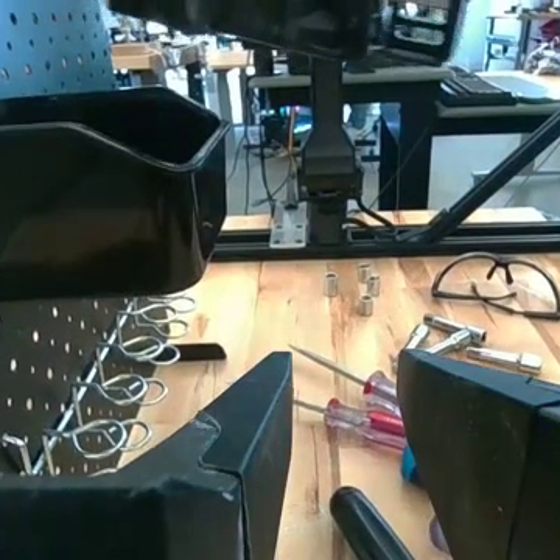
1. From the wrist cam's point of view, where is the ribbed black handle relative to the gripper's aim, horizontally and vertically? Use meters.
0.023 meters to the right / 0.203 meters down
2. i need the depth for the ribbed black handle
Use meters.
Approximately 0.318 meters
